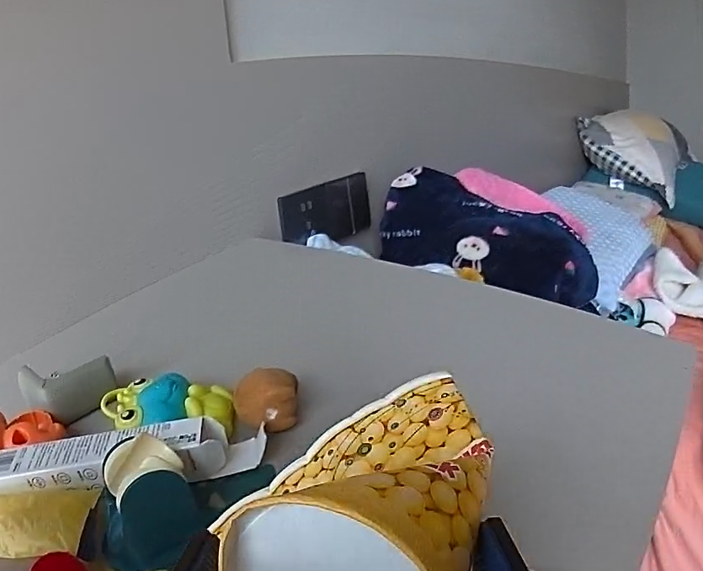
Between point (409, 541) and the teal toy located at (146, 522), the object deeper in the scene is the teal toy located at (146, 522).
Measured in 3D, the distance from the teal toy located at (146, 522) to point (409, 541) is 15.5 cm.
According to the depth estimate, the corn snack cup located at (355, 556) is 8.7 cm from the camera.
